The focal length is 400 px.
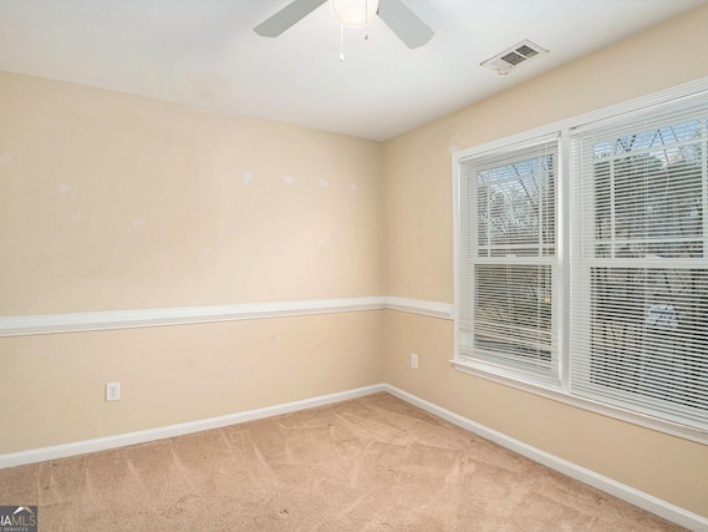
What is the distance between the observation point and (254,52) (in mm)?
2305

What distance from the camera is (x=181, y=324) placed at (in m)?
3.06

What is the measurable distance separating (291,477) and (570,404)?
1752 mm

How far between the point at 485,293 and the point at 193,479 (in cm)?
234

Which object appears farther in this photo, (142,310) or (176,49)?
(142,310)

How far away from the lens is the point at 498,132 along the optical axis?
2.87m

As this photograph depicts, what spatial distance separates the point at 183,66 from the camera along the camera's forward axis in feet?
8.14

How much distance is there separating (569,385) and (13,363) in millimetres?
3493

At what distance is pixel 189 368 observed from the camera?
3.10m

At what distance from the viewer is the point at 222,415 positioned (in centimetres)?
321

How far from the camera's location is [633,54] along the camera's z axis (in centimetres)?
213

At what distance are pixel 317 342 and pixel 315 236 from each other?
970 mm

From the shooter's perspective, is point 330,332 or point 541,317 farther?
point 330,332

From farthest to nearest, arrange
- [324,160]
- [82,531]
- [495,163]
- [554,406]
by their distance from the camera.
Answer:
[324,160]
[495,163]
[554,406]
[82,531]

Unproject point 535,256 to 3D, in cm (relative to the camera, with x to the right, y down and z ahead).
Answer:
(122, -7, 269)

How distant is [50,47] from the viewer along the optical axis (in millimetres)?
2265

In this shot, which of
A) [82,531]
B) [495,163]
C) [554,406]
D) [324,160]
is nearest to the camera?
[82,531]

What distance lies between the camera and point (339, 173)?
150 inches

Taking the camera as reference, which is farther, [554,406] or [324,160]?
[324,160]

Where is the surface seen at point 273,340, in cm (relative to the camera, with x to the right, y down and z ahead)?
(-70, 64, 346)

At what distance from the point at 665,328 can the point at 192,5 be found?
9.23 ft

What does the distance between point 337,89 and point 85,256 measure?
208cm

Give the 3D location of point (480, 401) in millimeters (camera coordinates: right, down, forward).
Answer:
(953, 1019, 3007)
